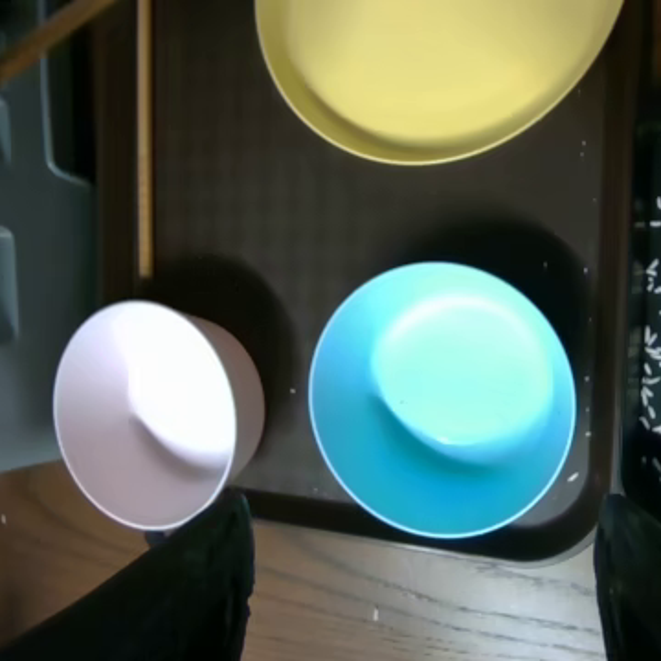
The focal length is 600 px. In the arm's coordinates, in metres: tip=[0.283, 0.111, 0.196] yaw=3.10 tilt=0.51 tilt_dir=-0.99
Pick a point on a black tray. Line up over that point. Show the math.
Black tray: at (289, 219)
Where the gripper would land: (547, 395)
Gap right in the picture ≈ -0.141 m
Gap up in the picture ≈ 0.089 m
Picture right, in the arm's axes = (cos(yaw), sin(yaw)) = (cos(3.10), sin(3.10)) = (-0.999, 0.042)
Picture up, in the arm's axes = (-sin(yaw), cos(yaw)) = (-0.042, -0.999)
Move = gap right · picture right + gap up · picture up = -0.141 · (-0.999, 0.042) + 0.089 · (-0.042, -0.999) = (0.137, -0.095) m
Target = tip + move = (0.283, 0.111) + (0.137, -0.095) = (0.420, 0.016) m
Distance to move = √(0.137² + (-0.095)²) = 0.167 m
Already lined up (within 0.02 m)? 0.167 ≥ 0.02, so no
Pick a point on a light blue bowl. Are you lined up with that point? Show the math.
Light blue bowl: at (441, 382)
Where the gripper would land: (547, 395)
Gap right in the picture ≈ -0.053 m
Gap up in the picture ≈ 0.003 m
Picture right, in the arm's axes = (cos(yaw), sin(yaw)) = (cos(3.10), sin(3.10)) = (-0.999, 0.042)
Picture up, in the arm's axes = (-sin(yaw), cos(yaw)) = (-0.042, -0.999)
Move = gap right · picture right + gap up · picture up = -0.053 · (-0.999, 0.042) + 0.003 · (-0.042, -0.999) = (0.053, -0.005) m
Target = tip + move = (0.283, 0.111) + (0.053, -0.005) = (0.336, 0.106) m
Distance to move = √(0.053² + (-0.005)²) = 0.053 m
Lined up (within 0.02 m)? 0.053 ≥ 0.02, so no
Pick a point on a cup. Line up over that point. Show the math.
Cup: at (158, 388)
Where the gripper would land: (547, 395)
Gap right in the picture ≈ -0.230 m
Gap up in the picture ≈ -0.009 m
Picture right, in the arm's axes = (cos(yaw), sin(yaw)) = (cos(3.10), sin(3.10)) = (-0.999, 0.042)
Picture up, in the arm's axes = (-sin(yaw), cos(yaw)) = (-0.042, -0.999)
Move = gap right · picture right + gap up · picture up = -0.230 · (-0.999, 0.042) + (-0.009) · (-0.042, -0.999) = (0.230, -0.001) m
Target = tip + move = (0.283, 0.111) + (0.230, -0.001) = (0.513, 0.110) m
Distance to move = √(0.230² + (-0.001)²) = 0.230 m
Already lined up (within 0.02 m)? 0.230 ≥ 0.02, so no
